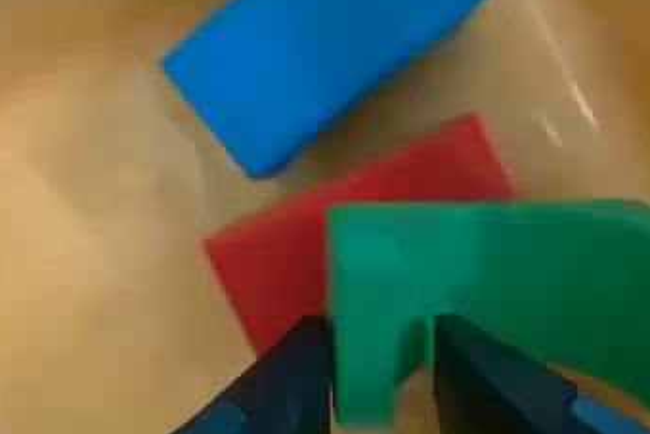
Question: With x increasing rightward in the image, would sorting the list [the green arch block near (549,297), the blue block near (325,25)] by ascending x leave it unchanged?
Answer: no

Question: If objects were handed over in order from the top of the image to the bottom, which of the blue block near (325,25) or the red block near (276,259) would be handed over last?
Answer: the red block

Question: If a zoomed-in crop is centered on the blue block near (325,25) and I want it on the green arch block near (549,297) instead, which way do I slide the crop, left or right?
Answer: right

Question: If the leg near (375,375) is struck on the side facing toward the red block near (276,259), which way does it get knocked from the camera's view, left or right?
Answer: right

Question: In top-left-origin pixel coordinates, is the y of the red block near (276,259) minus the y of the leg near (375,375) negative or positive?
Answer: negative

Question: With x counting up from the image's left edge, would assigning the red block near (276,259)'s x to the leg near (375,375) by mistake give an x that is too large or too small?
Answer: too small

